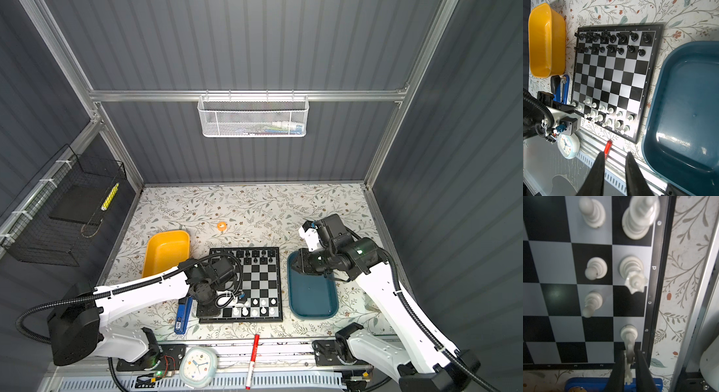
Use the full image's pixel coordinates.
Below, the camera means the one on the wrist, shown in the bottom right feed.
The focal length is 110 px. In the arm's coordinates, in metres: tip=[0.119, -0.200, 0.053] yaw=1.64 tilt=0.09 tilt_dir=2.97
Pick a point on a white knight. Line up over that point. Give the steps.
White knight: at (629, 334)
Going straight down, the gripper lands at: (628, 357)
Offset right in the image ≈ 0.001 m
Offset up in the image ≈ 0.009 m
Image right, in the arm's axes = (cos(yaw), sin(yaw)) = (cos(1.64), sin(1.64)) = (-0.069, 0.998)
Image up, in the arm's axes = (-sin(yaw), cos(yaw)) = (-0.998, -0.069)
Move = offset right × image right + offset up × image up = 0.001 × (-0.069, 0.998) + 0.009 × (-0.998, -0.069) = (-0.009, 0.000) m
Goal = tip + move = (0.119, -0.200) + (-0.009, 0.000) = (0.110, -0.200) m
Distance to move = √((-0.009)² + 0.000²) = 0.009 m
Lined up to begin with (within 0.02 m)? 0.009 < 0.02, so yes
